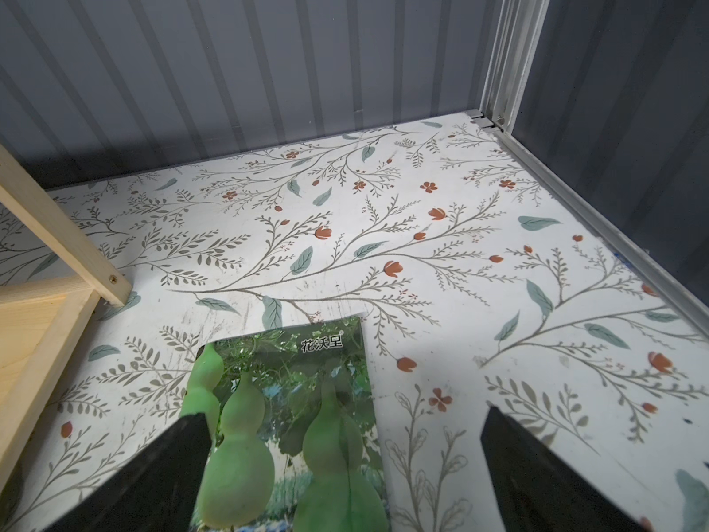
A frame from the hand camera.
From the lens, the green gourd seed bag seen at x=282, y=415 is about 0.177 meters away.
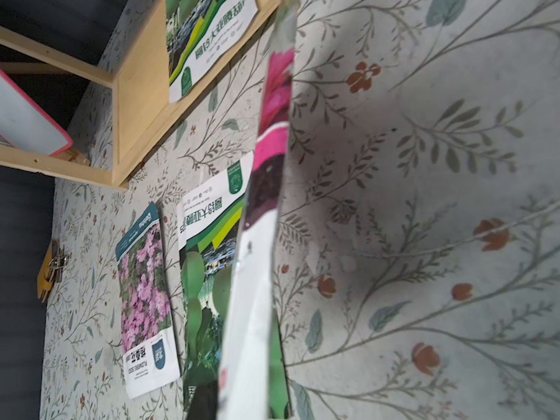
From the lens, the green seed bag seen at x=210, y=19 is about 0.287 meters away.
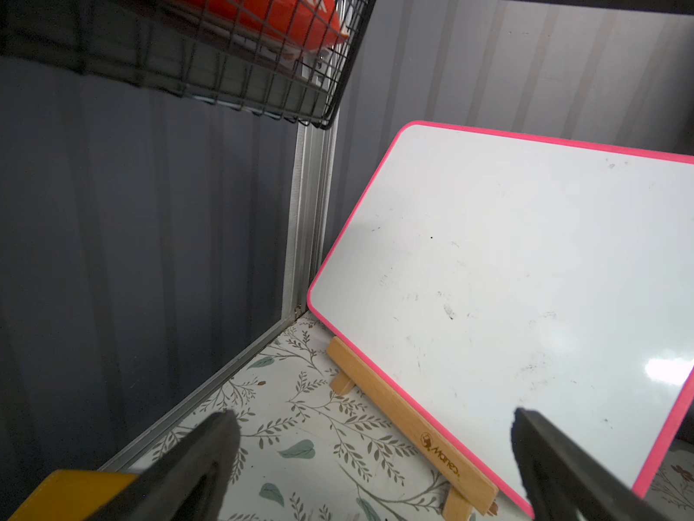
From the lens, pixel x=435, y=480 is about 0.259 meters away.
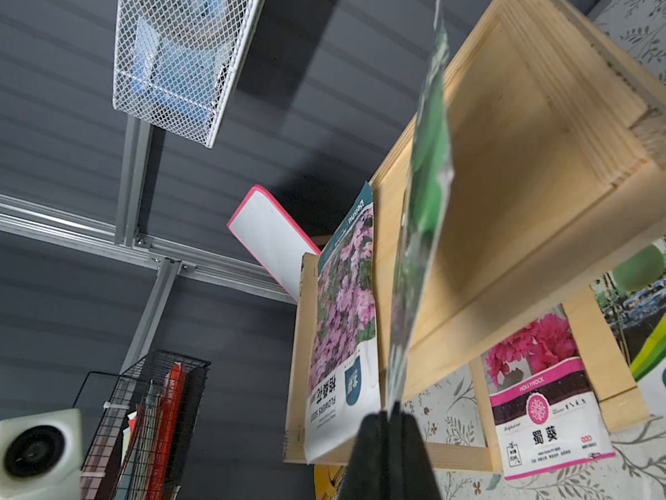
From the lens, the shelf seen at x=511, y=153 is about 0.167 meters away.
